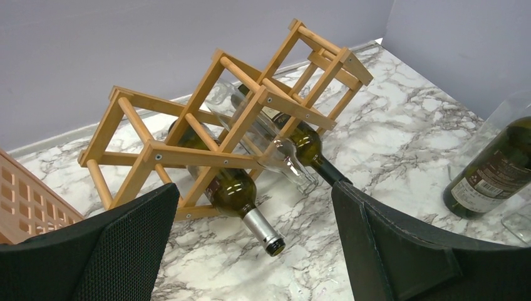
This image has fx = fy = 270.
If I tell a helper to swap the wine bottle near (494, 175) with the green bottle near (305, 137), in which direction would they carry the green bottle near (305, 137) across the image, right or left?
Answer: right
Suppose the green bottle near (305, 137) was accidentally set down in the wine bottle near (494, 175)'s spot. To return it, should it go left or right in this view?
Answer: left
